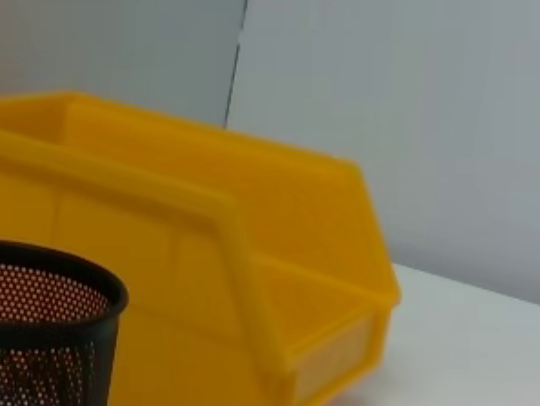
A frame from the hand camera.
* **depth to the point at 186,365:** 0.476 m.
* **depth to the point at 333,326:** 0.505 m.
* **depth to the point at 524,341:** 0.739 m.
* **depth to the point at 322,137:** 0.899 m.
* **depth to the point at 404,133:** 0.875 m.
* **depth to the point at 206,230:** 0.456 m.
